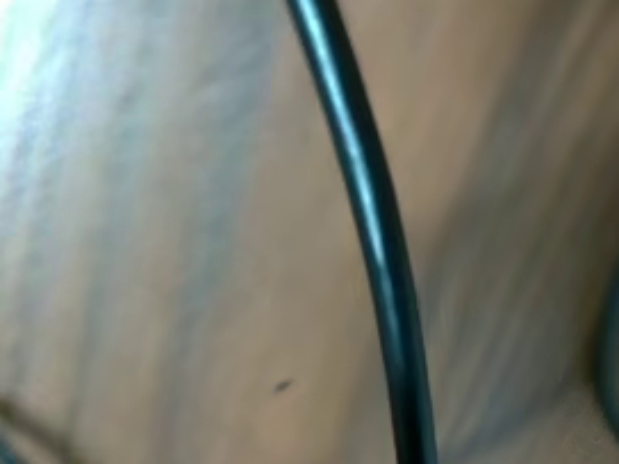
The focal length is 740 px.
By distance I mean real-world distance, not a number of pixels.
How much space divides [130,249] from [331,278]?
0.146ft

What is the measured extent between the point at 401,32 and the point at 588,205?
0.204 ft

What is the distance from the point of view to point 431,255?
6.90 inches

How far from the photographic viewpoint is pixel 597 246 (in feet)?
0.59

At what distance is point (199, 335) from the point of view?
176 millimetres

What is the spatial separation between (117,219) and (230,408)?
53mm

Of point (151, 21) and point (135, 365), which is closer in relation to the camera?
point (151, 21)

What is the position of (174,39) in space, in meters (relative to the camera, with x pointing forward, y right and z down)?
(0.157, -0.026, -0.038)

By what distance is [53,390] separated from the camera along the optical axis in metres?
0.18

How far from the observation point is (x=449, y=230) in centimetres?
17.4

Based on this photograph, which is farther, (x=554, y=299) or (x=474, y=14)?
(x=554, y=299)

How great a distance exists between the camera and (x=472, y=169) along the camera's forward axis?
0.17 meters

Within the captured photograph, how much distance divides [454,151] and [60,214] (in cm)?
8.6

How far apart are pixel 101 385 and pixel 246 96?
7.5 cm

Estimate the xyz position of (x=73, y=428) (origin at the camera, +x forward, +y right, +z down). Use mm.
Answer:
(181, -54, 47)

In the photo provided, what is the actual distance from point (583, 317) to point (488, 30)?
0.08 meters

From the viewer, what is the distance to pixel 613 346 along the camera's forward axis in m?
0.19

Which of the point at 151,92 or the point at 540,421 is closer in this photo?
the point at 151,92

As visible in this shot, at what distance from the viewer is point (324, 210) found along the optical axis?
170mm

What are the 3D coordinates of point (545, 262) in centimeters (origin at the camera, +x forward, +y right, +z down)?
(17.9, 5.9, 0.8)

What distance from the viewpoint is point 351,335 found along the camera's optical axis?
180 mm
